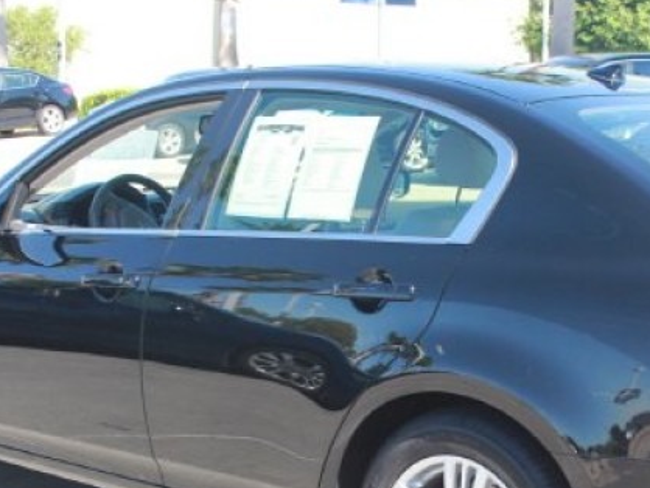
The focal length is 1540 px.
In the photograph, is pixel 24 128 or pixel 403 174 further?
pixel 24 128

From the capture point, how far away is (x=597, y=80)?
4905 mm

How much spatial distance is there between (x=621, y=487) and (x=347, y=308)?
1005mm

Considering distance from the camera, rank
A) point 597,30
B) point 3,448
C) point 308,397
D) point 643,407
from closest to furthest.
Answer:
point 643,407, point 308,397, point 3,448, point 597,30

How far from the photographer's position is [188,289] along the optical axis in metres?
4.79

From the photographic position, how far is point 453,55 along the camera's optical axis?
55396mm

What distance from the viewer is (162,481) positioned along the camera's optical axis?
4959mm

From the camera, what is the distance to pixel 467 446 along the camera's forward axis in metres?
4.01

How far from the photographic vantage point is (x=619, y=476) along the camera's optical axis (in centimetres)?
370

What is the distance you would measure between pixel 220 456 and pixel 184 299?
19.6 inches

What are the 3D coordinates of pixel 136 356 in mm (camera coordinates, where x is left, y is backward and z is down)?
(599, -4933, 360)

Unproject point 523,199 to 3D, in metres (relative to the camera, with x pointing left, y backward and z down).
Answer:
(-0.54, -4.15, -0.12)

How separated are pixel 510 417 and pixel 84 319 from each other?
1756mm

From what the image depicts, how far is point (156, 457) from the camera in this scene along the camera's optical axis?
4935 millimetres

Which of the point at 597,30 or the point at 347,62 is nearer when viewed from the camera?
the point at 347,62

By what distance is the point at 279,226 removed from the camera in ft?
15.5

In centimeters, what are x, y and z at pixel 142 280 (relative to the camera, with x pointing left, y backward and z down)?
(58, -495, 12)

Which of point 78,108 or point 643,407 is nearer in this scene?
point 643,407

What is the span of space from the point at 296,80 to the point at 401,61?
0.40 m

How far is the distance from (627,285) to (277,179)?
1.35 meters

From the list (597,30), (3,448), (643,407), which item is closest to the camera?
(643,407)

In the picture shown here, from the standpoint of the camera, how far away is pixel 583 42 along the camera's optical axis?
142ft

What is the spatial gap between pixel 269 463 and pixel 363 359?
0.54 metres
